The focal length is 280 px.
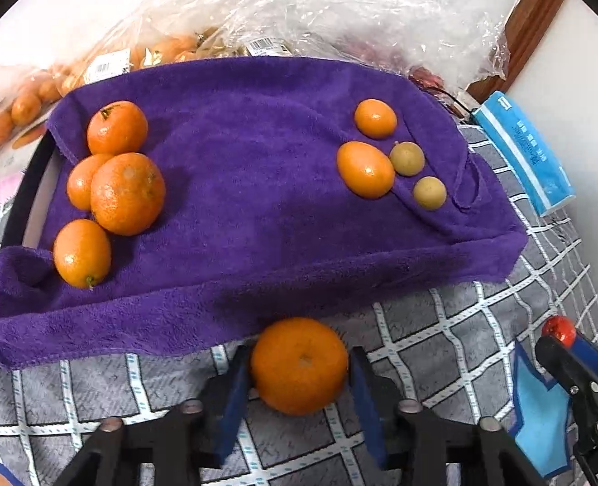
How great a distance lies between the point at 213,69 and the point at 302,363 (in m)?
0.226

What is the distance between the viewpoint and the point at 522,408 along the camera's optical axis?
0.394 ft

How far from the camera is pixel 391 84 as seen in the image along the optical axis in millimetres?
235

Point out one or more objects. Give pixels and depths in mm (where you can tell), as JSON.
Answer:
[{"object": "checked cover", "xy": [133, 402], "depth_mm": 94}, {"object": "dark tray", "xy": [28, 194]}]

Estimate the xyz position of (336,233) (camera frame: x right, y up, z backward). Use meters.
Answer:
(0.021, 0.006, -0.158)

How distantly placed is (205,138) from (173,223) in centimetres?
7.4

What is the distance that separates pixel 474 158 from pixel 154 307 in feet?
0.780

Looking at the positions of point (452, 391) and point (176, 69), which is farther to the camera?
point (176, 69)

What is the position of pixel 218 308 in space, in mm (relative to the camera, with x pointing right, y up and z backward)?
(-29, -23, -96)

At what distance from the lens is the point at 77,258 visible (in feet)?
0.315

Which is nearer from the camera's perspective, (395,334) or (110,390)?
(110,390)

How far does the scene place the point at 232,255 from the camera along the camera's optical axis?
137 mm

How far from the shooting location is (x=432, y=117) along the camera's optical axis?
0.729ft

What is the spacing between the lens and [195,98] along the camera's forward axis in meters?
0.197

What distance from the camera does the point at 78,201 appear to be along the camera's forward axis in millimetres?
114

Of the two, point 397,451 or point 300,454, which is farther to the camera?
point 300,454

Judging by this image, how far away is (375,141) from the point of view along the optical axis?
21.2 centimetres

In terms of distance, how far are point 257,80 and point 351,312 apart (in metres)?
0.199
